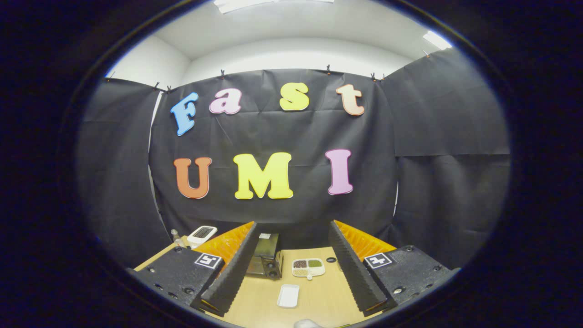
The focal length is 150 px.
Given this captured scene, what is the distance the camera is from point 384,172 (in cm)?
84.6

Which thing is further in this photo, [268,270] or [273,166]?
[273,166]

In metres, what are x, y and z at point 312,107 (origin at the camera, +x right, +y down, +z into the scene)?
(0.109, -0.427, 0.864)

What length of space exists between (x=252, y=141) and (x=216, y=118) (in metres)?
0.332

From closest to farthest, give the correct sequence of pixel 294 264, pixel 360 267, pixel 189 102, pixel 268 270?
pixel 360 267 < pixel 268 270 < pixel 294 264 < pixel 189 102

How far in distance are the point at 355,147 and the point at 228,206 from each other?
88.3 centimetres

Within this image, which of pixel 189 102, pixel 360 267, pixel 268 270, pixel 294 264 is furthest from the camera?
pixel 189 102

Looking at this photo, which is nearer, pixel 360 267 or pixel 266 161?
pixel 360 267

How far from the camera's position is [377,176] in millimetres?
844

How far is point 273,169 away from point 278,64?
89.3 centimetres

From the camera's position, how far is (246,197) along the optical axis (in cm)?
82.6

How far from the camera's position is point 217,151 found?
32.41 inches

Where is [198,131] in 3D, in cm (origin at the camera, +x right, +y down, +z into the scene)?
(-65.7, -26.6, 80.5)

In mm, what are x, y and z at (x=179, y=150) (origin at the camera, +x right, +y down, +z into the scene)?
(-814, -126, 782)

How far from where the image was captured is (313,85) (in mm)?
863

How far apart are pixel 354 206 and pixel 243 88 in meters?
1.162

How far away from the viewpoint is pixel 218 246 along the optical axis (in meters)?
0.087

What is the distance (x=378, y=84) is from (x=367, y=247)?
1311 millimetres

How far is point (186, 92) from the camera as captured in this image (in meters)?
0.769

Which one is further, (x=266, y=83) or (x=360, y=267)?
(x=266, y=83)

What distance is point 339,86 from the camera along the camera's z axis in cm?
86.7

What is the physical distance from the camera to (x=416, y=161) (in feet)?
2.279

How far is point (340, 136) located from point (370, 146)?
0.729ft
